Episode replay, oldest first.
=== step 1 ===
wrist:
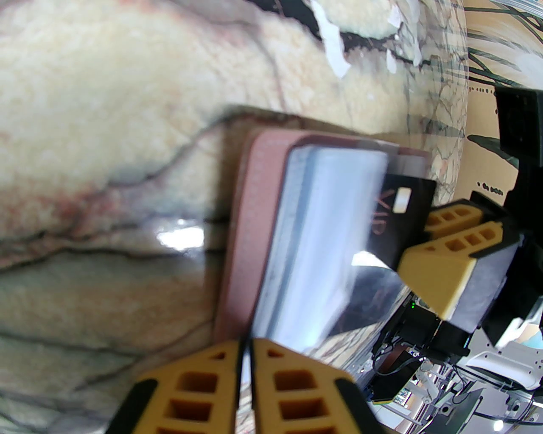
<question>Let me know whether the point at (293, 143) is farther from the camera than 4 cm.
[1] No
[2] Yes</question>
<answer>2</answer>
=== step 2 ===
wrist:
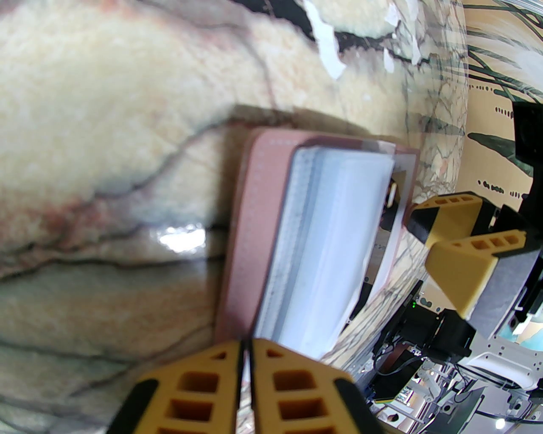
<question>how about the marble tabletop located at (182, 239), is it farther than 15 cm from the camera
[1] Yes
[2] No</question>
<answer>2</answer>
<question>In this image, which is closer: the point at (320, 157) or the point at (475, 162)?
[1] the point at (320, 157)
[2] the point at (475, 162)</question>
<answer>1</answer>
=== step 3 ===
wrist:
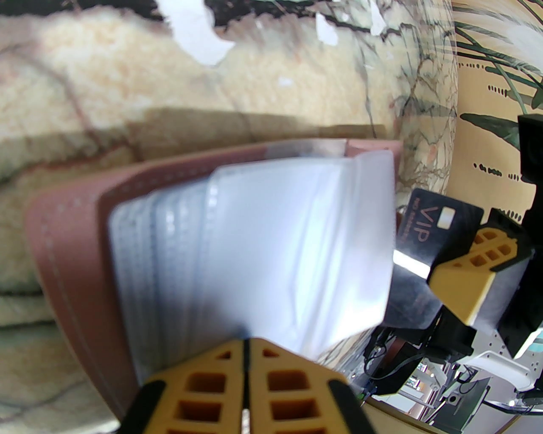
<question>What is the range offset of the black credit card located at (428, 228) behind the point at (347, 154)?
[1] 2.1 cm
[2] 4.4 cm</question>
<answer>1</answer>
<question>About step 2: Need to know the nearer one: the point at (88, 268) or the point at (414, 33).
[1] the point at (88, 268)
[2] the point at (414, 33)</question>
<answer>1</answer>
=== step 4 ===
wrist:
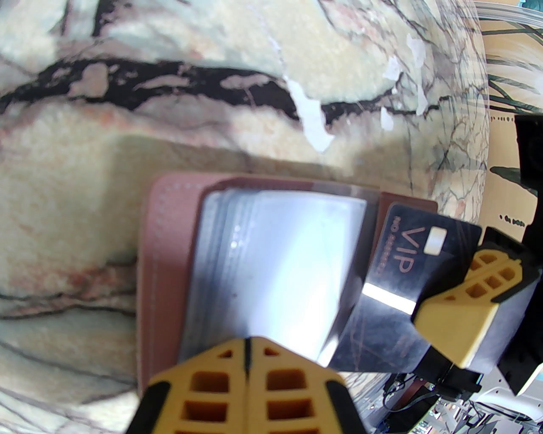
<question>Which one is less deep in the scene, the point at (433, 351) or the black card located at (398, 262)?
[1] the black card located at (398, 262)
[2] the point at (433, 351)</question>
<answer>1</answer>
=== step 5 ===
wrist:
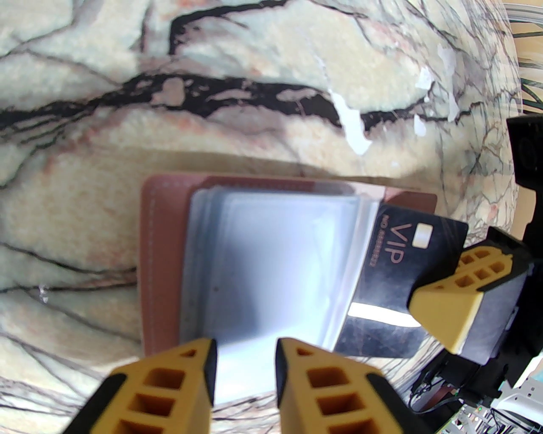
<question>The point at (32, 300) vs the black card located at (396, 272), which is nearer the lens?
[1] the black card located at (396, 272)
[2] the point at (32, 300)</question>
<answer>2</answer>
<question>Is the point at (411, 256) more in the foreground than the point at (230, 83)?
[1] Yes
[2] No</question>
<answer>2</answer>
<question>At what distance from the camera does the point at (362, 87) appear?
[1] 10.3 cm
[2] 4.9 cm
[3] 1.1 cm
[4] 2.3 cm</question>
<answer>1</answer>
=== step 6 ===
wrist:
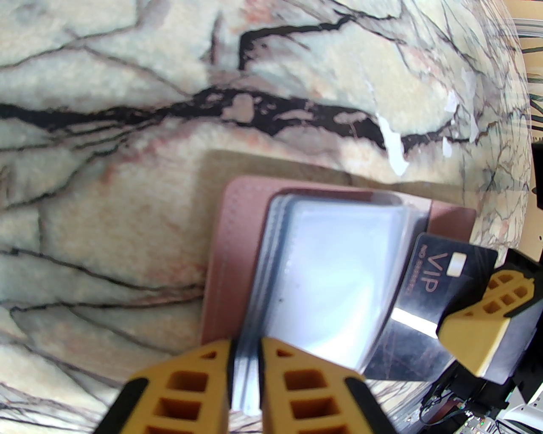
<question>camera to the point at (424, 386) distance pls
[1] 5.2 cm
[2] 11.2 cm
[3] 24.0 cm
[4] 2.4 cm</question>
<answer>3</answer>
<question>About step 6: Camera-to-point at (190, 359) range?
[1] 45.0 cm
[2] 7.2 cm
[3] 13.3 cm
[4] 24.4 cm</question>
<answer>2</answer>
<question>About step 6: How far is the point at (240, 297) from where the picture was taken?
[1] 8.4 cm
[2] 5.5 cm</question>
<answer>1</answer>
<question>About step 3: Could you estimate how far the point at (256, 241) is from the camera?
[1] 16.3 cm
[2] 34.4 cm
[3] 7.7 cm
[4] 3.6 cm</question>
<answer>3</answer>
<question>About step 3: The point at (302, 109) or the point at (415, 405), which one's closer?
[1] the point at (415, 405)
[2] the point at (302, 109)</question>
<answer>2</answer>
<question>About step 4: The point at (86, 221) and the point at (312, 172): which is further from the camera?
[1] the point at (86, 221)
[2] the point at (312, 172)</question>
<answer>2</answer>
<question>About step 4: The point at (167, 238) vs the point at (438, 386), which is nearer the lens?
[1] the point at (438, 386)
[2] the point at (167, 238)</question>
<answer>2</answer>
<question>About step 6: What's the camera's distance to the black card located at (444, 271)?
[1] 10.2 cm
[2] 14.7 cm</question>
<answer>1</answer>
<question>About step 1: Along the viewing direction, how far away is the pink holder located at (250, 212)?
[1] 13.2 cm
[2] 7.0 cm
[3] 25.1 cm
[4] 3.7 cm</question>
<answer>2</answer>
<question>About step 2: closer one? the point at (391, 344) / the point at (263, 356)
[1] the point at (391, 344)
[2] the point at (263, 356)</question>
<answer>2</answer>
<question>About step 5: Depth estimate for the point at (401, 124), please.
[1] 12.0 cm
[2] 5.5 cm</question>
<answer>1</answer>
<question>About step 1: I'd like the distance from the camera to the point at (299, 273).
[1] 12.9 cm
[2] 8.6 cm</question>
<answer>2</answer>
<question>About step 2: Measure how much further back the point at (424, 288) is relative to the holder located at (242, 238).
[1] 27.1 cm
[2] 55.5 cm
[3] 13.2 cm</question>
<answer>2</answer>
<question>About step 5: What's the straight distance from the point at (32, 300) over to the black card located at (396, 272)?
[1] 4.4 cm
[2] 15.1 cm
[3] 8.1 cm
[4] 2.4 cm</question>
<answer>2</answer>
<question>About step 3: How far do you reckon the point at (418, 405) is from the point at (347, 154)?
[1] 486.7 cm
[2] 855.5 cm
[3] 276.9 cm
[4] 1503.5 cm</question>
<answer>1</answer>
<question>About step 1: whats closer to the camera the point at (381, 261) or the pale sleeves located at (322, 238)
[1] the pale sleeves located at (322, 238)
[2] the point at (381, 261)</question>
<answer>1</answer>
